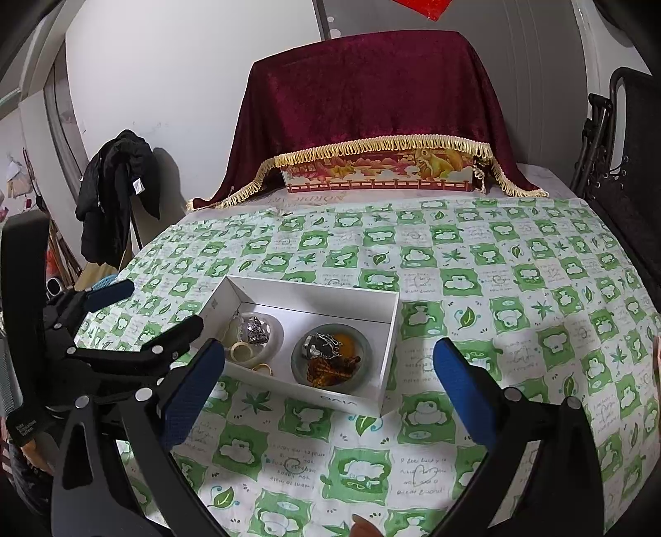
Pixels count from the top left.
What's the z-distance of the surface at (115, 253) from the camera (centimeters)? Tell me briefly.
It's about 82.1 cm away.
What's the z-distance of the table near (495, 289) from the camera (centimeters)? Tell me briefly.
It's about 22.9 cm away.
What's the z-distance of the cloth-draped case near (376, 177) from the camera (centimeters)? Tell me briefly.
It's about 46.7 cm away.
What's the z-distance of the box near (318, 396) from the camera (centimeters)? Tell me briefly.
It's about 16.2 cm away.
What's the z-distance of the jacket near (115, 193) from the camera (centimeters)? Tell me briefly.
It's about 70.7 cm away.
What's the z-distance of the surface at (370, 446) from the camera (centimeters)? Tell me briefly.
It's about 15.1 cm away.
